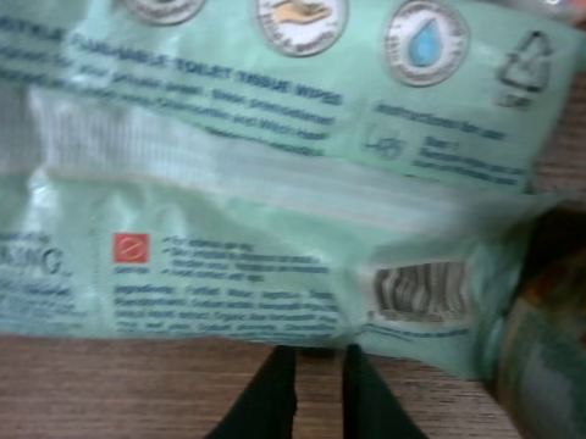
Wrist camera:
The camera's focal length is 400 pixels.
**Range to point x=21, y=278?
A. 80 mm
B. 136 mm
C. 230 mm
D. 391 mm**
A

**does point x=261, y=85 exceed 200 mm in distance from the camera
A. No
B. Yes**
A

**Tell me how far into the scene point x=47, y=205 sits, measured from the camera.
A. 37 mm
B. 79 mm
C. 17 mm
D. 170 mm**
B

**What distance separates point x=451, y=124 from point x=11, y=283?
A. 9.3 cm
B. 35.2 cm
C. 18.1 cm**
A

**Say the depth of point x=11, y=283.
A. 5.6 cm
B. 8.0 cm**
B

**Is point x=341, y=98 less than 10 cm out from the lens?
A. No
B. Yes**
B

